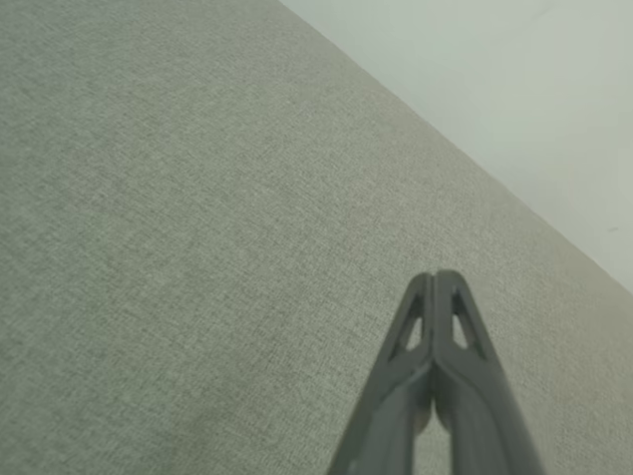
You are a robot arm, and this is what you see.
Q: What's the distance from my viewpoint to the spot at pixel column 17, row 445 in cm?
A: approximately 15.2 cm
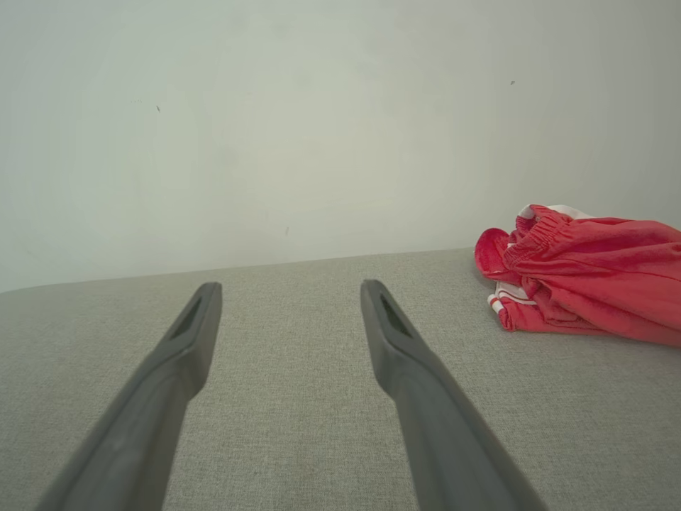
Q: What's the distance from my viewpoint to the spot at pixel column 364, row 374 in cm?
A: approximately 27.9 cm
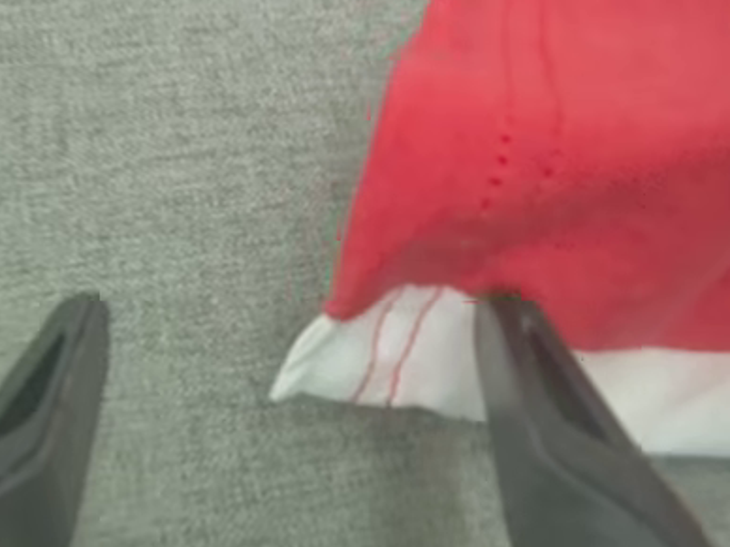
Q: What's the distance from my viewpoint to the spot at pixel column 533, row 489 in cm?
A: approximately 8.5 cm
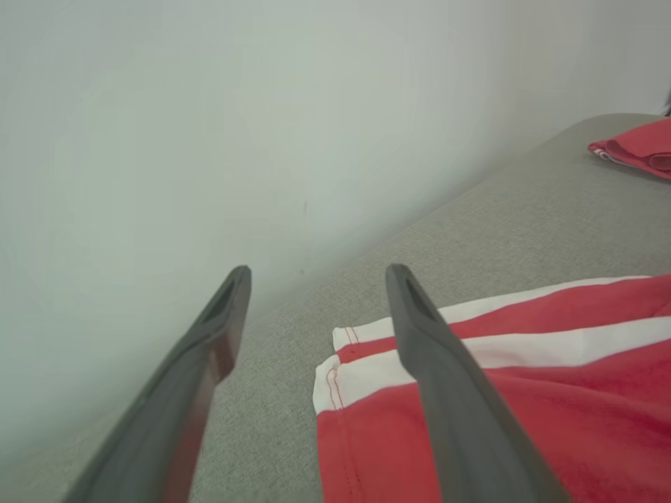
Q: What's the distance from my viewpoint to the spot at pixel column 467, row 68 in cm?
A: approximately 49.6 cm
